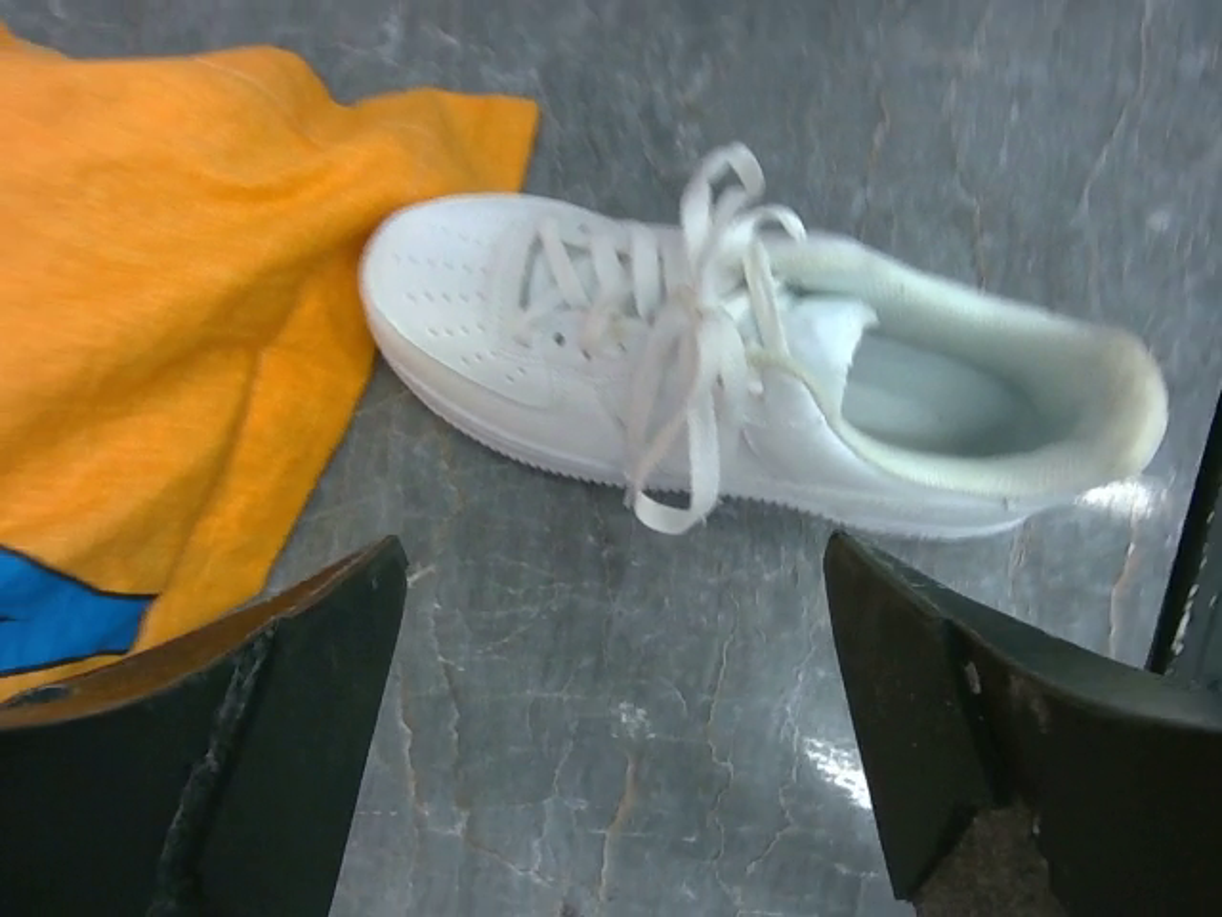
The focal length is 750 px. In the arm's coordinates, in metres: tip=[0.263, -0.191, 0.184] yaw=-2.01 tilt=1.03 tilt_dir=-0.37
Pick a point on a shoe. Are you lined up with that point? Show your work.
Shoe: at (732, 352)
Going straight down, the gripper lands at: (664, 565)
Gap right in the picture ≈ 0.026 m
Gap up in the picture ≈ 0.061 m
Picture right, in the arm's axes = (cos(yaw), sin(yaw)) = (cos(-2.01), sin(-2.01)) = (-0.425, -0.905)
Picture up, in the arm's axes = (-sin(yaw), cos(yaw)) = (0.905, -0.425)
Move = gap right · picture right + gap up · picture up = 0.026 · (-0.425, -0.905) + 0.061 · (0.905, -0.425) = (0.044, -0.049) m
Goal = tip + move = (0.263, -0.191) + (0.044, -0.049) = (0.307, -0.240) m
Length of the move = √(0.044² + (-0.049)²) = 0.066 m
Lined up (within 0.02 m)? 0.066 ≥ 0.02, so no
